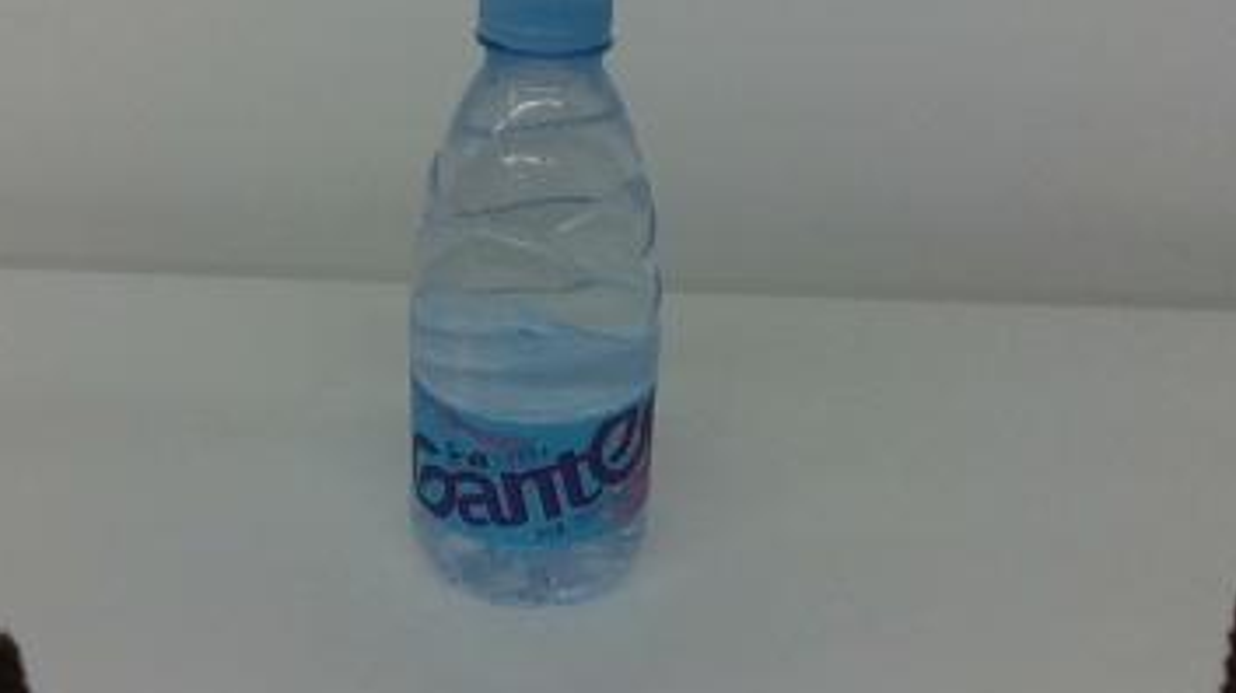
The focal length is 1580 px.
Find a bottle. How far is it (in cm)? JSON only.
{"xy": [540, 271], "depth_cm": 38.8}
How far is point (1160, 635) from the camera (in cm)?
44.9
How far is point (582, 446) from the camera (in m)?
0.401
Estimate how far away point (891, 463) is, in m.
0.520
